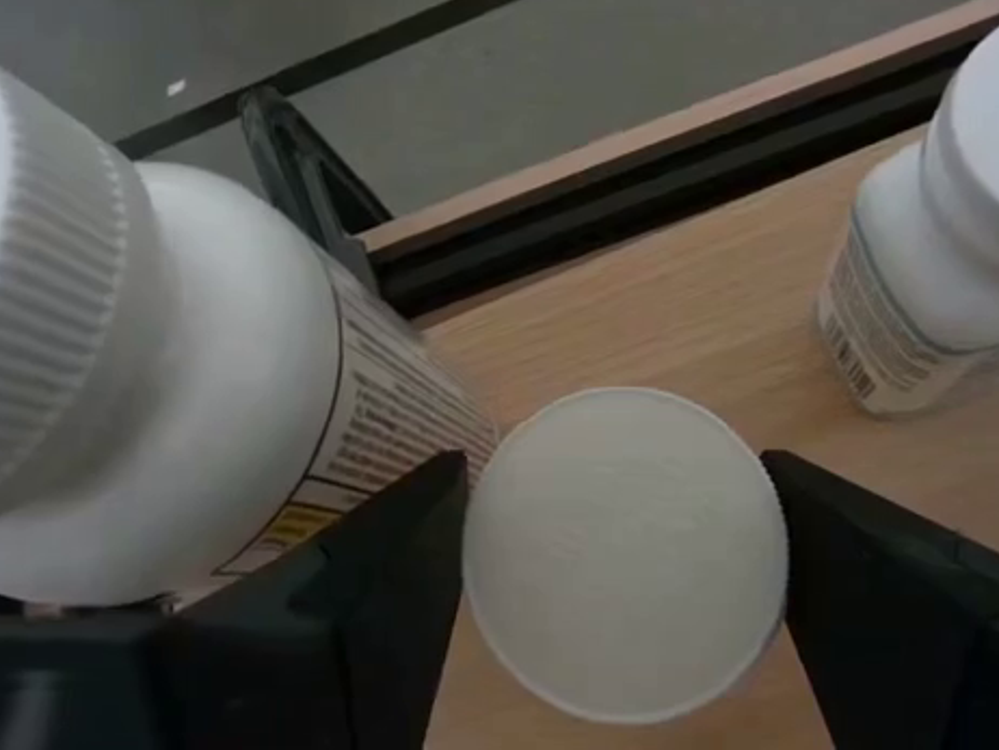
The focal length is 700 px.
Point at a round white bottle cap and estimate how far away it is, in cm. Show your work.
Pixel: (623, 554)
Opposite edges: (463, 555), (788, 555)
Size in pixels = 788 - 463 = 325 px
True size ≈ 4.3 cm
Depth = focal length × true size / size in pixels = 700 × 4.3 / 325 = 9.3 cm
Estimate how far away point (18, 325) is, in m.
0.062
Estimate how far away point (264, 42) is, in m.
1.462
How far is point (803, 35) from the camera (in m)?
1.196
